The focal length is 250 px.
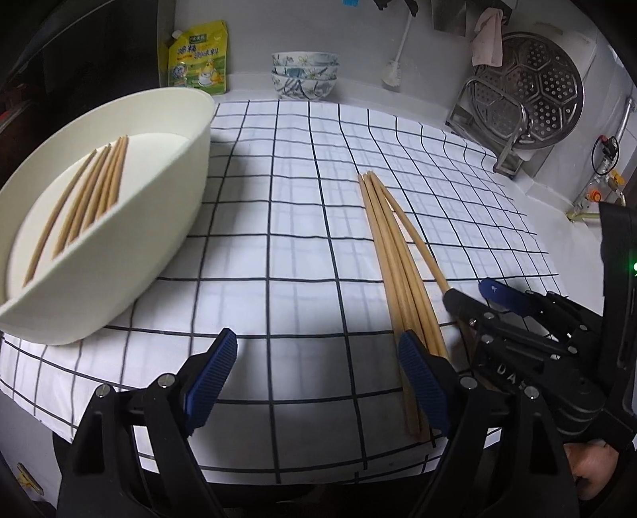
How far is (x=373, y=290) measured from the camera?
17.0 centimetres

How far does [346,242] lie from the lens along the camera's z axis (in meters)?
0.192

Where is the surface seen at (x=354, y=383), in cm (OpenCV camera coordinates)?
(2.1, 6.8, 13.0)

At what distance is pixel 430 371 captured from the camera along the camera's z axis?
8.0 cm

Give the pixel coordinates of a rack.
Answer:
(530, 96)

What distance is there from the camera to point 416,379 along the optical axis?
89 millimetres

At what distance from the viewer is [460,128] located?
450mm

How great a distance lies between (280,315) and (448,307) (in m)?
0.123

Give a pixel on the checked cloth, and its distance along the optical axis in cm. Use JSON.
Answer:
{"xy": [279, 223], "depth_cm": 19.0}

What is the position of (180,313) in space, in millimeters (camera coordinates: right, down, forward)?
(-87, 29, 135)

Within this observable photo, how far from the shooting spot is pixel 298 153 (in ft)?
0.847

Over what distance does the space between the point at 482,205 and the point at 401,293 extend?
23.0 cm

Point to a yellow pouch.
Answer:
(199, 60)

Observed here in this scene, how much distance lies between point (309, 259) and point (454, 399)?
133mm

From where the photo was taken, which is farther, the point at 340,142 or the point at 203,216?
the point at 340,142

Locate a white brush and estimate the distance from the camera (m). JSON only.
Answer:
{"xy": [394, 72], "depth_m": 0.389}

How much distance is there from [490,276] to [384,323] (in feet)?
0.461

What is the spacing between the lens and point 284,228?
188 mm

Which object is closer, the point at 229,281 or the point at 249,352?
the point at 249,352

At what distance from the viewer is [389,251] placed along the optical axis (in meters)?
0.189

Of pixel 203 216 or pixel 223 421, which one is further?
pixel 203 216

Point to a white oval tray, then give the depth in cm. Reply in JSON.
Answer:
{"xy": [175, 207], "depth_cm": 12.2}
